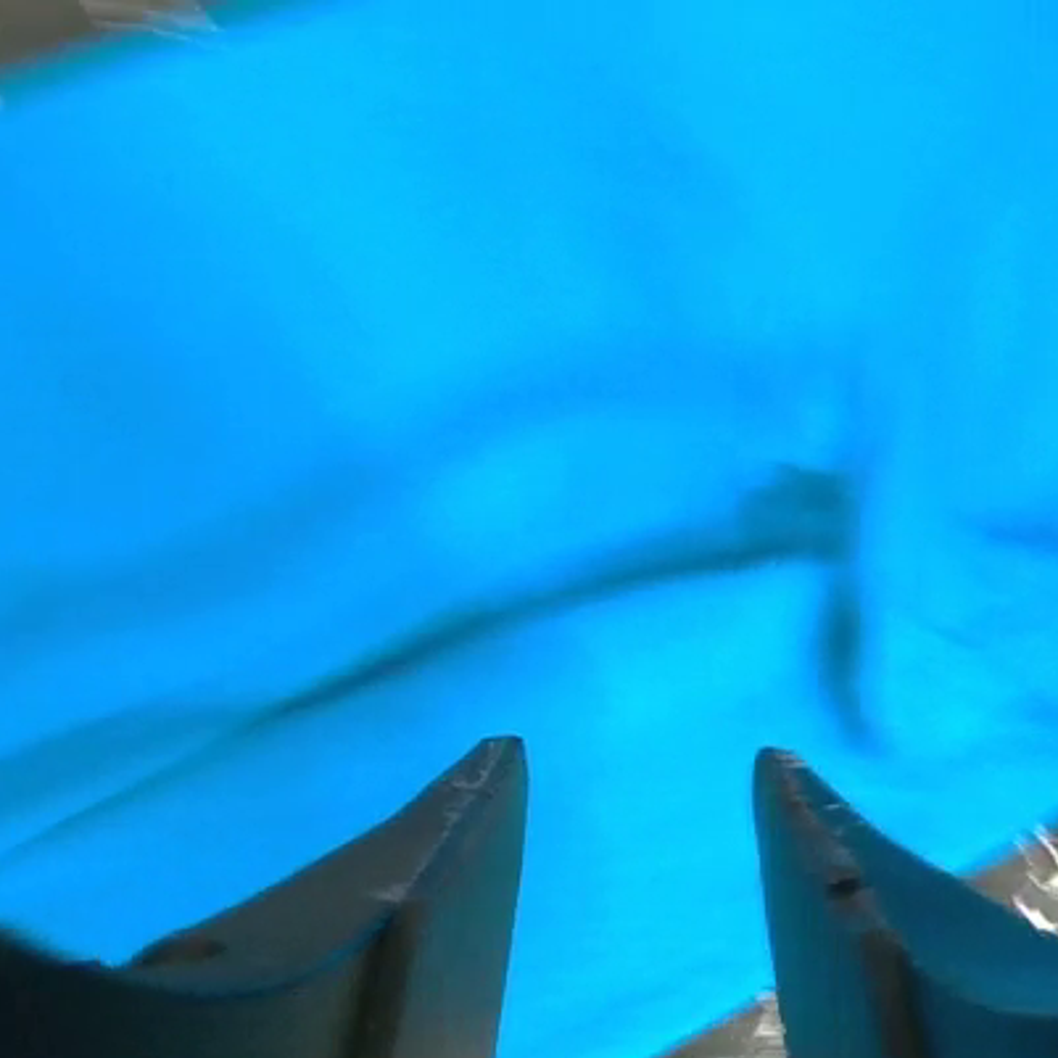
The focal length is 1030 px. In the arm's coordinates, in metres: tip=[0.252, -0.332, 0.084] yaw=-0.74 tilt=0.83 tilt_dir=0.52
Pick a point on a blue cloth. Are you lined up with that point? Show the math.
Blue cloth: at (932, 397)
Spot straight below the gripper: (543, 709)
Offset right in the picture ≈ 0.083 m
Offset up in the picture ≈ 0.066 m
Picture right, in the arm's axes = (cos(yaw), sin(yaw)) = (cos(-0.74), sin(-0.74)) = (0.738, -0.674)
Picture up, in the arm's axes = (-sin(yaw), cos(yaw)) = (0.674, 0.738)
Move = offset right × picture right + offset up × picture up = 0.083 × (0.738, -0.674) + 0.066 × (0.674, 0.738) = (0.106, -0.007) m
Target = tip + move = (0.252, -0.332) + (0.106, -0.007) = (0.358, -0.339) m
Length of the move = √(0.106² + (-0.007)²) = 0.106 m
Lined up (within 0.02 m)? 0.106 ≥ 0.02, so no
